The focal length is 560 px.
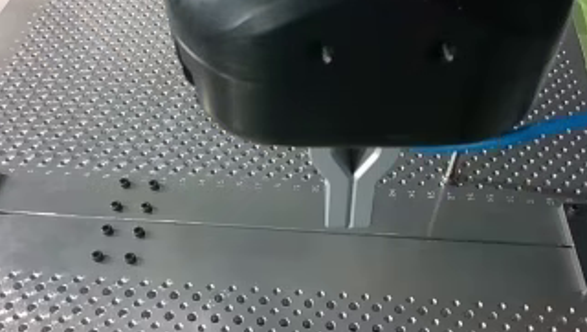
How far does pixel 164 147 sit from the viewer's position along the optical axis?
0.618 metres

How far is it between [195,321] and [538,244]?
1.079ft

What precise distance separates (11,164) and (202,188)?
0.207 m

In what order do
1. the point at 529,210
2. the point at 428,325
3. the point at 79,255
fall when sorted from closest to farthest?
the point at 428,325 < the point at 79,255 < the point at 529,210

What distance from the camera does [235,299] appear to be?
1.606ft

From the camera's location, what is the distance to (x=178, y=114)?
2.148 feet

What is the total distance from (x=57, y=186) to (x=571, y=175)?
0.538 m

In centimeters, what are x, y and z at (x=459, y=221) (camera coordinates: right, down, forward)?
(16.5, 5.5, 54.8)

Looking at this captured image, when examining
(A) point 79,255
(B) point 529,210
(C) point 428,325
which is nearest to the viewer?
(C) point 428,325

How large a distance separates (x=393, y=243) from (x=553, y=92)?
1.020 ft

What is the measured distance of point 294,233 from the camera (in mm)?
538

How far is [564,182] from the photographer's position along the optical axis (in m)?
0.582

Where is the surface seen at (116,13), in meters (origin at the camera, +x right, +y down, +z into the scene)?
(-0.245, -0.210, 0.792)

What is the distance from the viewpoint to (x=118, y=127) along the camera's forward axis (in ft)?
2.102

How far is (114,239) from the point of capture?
0.534 m

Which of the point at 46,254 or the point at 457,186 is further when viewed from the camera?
the point at 457,186

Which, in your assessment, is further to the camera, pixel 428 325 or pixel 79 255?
pixel 79 255

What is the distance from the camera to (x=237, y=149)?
0.616 metres

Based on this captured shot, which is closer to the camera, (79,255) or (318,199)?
(79,255)

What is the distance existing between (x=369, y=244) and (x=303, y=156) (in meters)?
0.132

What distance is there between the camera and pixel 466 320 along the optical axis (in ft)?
1.559

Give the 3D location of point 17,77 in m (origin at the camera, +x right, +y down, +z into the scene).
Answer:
(-0.338, -0.107, 0.699)

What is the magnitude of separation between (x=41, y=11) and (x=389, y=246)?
0.590m
